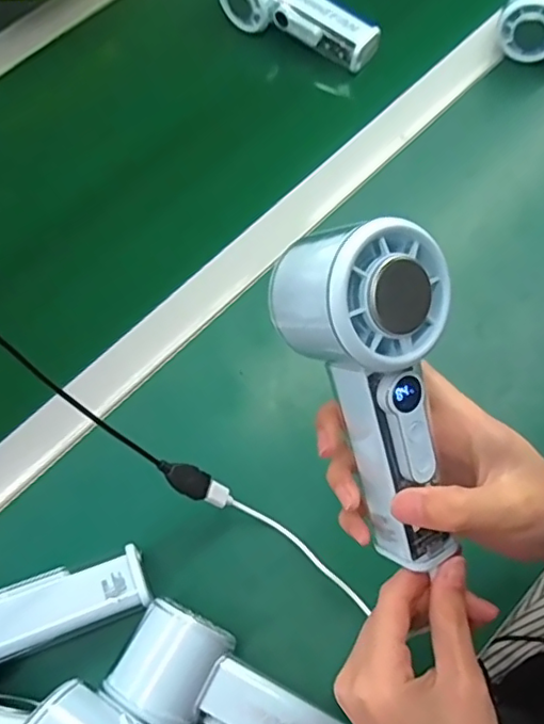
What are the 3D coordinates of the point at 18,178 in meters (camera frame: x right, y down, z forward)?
(-0.321, -0.232, 0.825)

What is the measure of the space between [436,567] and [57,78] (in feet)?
2.418

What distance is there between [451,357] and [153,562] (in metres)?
0.261

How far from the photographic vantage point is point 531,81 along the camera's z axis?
0.578 metres

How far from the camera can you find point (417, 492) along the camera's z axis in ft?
0.832

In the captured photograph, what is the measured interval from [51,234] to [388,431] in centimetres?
73.4

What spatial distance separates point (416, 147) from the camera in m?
0.550

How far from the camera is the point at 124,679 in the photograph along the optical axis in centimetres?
33.2

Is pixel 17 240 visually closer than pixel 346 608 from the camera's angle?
No

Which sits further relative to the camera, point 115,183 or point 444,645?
point 115,183

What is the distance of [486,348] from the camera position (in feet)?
1.511

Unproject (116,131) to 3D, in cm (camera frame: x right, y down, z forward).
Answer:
(-19.9, -29.6, 83.6)

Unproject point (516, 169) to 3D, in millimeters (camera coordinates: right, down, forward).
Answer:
(210, -165, 531)

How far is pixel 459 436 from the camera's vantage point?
0.275 m

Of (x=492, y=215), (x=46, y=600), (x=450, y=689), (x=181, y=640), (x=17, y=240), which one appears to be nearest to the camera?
(x=450, y=689)

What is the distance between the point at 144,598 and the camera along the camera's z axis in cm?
37.7

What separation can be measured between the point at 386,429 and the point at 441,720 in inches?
4.83

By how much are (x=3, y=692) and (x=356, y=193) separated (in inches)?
17.86

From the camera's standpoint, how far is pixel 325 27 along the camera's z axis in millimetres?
589

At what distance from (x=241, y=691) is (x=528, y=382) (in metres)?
0.292

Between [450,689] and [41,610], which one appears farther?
[41,610]

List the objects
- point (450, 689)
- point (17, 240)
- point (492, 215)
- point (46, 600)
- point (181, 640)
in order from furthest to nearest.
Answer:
point (17, 240), point (492, 215), point (46, 600), point (181, 640), point (450, 689)

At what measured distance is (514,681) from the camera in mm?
455
